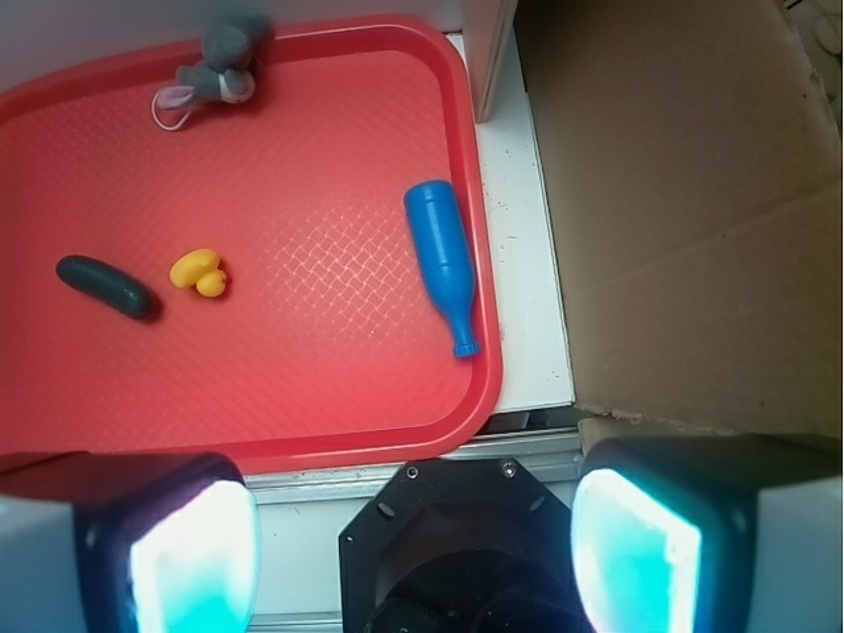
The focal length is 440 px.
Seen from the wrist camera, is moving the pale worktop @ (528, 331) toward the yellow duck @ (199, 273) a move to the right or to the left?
Left.
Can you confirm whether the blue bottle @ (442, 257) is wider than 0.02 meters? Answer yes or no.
Yes.
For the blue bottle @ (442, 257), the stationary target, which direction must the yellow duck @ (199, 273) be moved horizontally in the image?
Right.
